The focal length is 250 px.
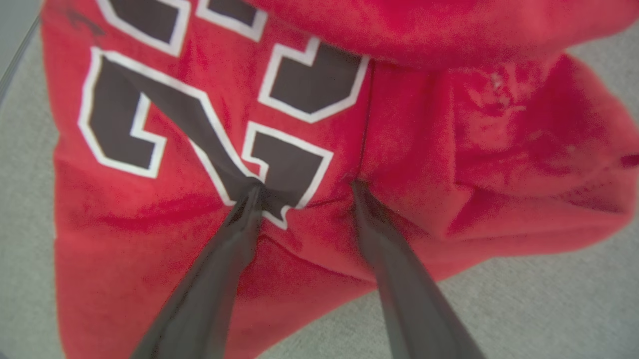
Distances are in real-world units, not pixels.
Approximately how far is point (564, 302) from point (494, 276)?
0.047m

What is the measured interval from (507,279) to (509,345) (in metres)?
0.041

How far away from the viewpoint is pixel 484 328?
120 millimetres

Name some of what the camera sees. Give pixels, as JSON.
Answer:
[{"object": "garment", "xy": [449, 149]}]

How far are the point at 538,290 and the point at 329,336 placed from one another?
10.8 cm

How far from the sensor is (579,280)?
118 mm

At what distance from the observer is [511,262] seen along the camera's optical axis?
11.5cm

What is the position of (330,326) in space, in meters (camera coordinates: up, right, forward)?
(-0.075, 0.007, 0.118)

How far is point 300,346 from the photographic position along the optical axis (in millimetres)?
119

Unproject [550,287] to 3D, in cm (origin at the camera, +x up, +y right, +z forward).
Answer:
(-5.9, 11.8, 11.8)

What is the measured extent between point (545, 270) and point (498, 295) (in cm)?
2.6

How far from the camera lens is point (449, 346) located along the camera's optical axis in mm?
49

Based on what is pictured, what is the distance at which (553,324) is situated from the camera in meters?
0.122

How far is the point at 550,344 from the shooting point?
12.4 centimetres

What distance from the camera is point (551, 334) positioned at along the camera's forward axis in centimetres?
12.3
